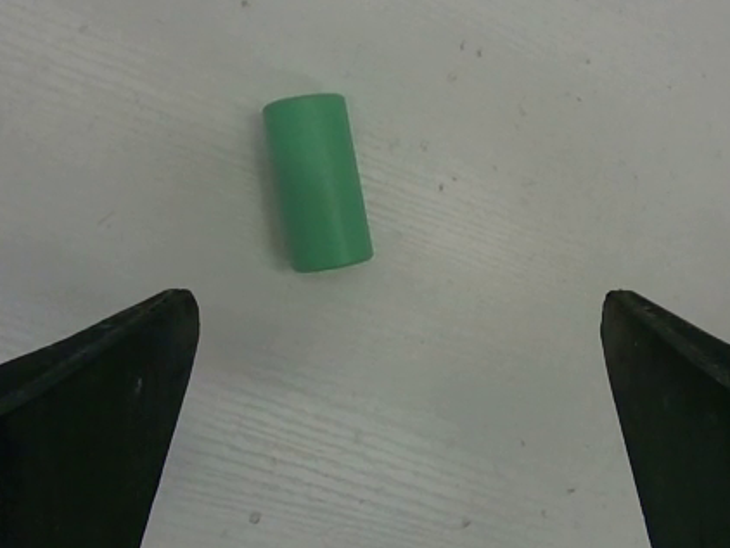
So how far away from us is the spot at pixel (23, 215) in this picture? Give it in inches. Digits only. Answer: 9.1
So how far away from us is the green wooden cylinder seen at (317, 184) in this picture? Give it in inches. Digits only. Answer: 9.1
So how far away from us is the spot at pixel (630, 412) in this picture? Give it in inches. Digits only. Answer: 5.1
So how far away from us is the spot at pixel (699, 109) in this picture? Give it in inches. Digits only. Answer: 11.9
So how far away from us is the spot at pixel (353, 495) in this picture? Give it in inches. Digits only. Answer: 10.7
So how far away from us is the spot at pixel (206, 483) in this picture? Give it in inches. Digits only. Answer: 10.0
